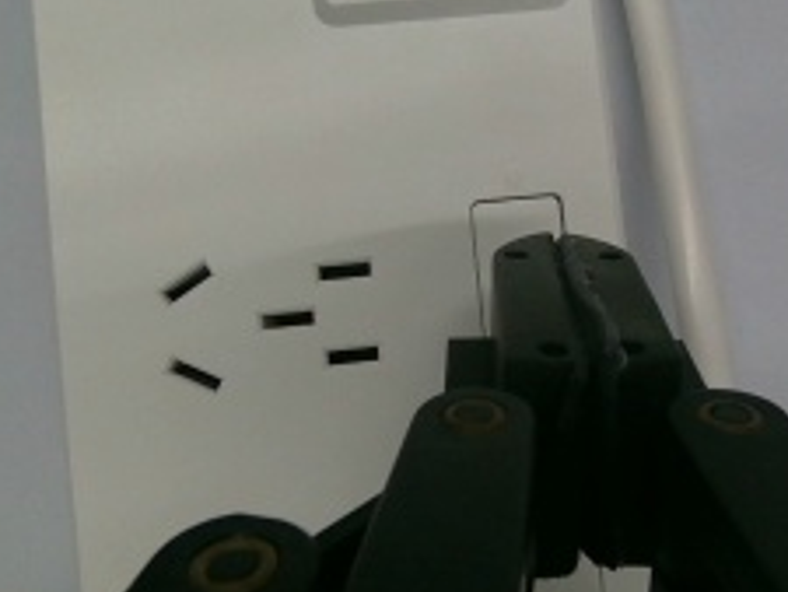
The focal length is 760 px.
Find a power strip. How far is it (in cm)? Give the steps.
Pixel: (327, 103)
Endpoints: (57, 252), (619, 208)
Size in the image = √((619 − 57)² + (252 − 208)²) = 564 px
Real size ≈ 8.3 cm
Distance from the camera = focal length × real size / size in the image = 760 × 8.3 / 564 = 11.2 cm
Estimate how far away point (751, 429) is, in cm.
7.2
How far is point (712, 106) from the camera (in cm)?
14.1
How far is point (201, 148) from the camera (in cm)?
11.2
